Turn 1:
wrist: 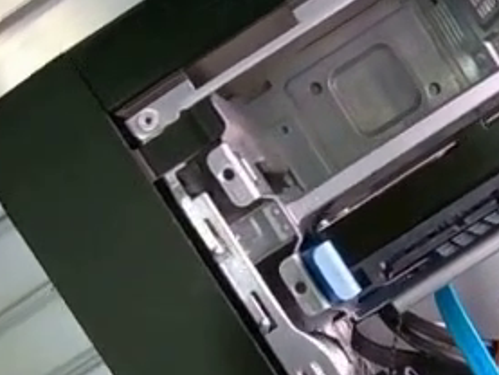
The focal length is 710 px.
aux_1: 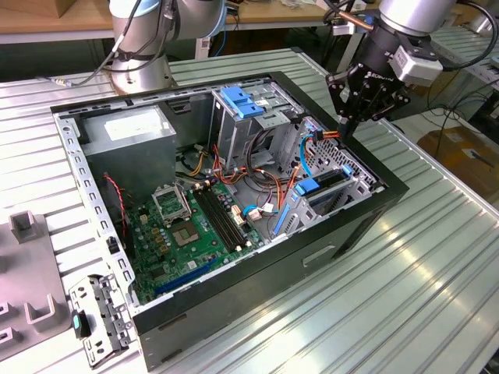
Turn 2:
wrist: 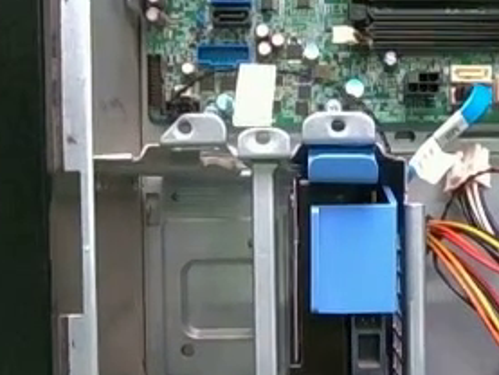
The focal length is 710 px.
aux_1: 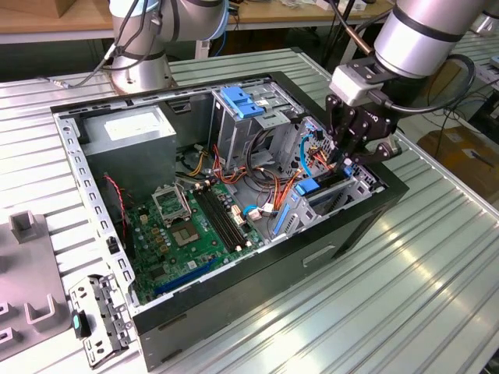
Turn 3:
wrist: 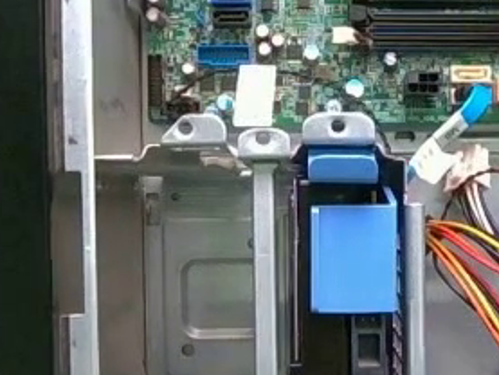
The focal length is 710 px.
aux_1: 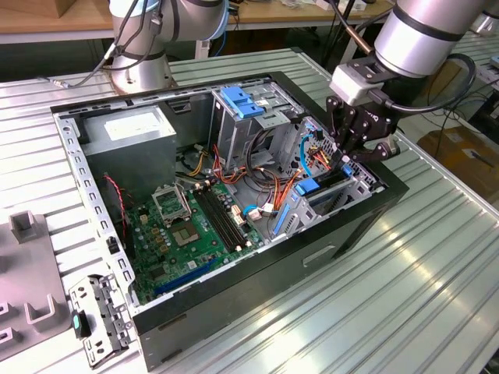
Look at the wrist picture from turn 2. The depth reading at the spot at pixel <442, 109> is three hundred six millimetres.
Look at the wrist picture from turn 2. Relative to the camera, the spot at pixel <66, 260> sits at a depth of one hundred sixty-four millimetres.
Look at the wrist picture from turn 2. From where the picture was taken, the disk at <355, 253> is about one hundred sixty-nine millimetres away.
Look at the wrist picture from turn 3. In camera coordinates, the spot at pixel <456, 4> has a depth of three hundred millimetres.
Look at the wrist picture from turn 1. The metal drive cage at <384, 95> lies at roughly three hundred forty millimetres from the camera.
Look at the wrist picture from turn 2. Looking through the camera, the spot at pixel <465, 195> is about two hundred ninety-nine millimetres away.
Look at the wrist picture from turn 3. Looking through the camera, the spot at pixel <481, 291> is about two hundred fifty-three millimetres away.
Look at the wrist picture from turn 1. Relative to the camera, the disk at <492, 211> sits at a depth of one hundred ninety-one millimetres.
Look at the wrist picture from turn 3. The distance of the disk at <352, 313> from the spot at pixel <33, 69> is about ninety millimetres.
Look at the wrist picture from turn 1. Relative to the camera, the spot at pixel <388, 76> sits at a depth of three hundred forty millimetres.
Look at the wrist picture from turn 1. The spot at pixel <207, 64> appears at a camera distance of one hundred eighty-four millimetres.
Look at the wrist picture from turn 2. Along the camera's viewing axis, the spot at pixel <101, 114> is two hundred sixty-six millimetres out.
